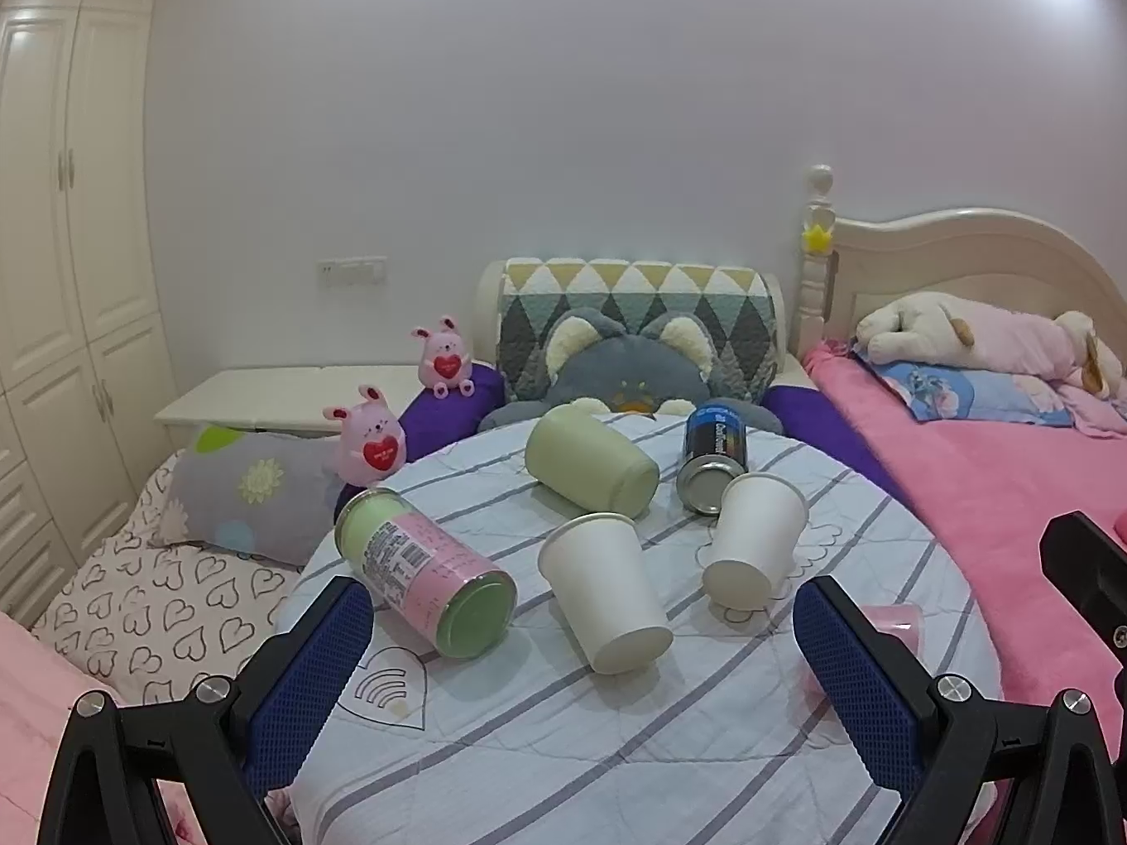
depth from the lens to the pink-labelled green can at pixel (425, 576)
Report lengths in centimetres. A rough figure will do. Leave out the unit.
29
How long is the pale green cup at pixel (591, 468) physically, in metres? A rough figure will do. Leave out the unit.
0.12
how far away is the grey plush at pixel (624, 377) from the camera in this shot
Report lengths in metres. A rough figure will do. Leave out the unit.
1.04
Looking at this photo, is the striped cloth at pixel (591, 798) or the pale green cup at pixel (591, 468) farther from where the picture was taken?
pale green cup
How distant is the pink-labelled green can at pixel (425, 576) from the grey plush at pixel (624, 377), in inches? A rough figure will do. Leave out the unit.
31
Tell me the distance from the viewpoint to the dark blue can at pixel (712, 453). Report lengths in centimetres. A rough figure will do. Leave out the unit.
42
